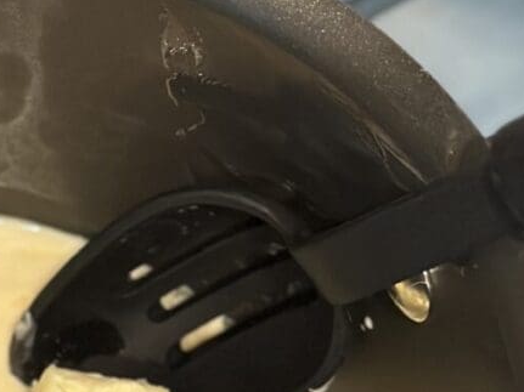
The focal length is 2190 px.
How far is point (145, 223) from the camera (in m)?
0.410
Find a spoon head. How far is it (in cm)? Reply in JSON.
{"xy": [190, 306], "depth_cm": 40.9}
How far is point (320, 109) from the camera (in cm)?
36.5
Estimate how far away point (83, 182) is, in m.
0.429
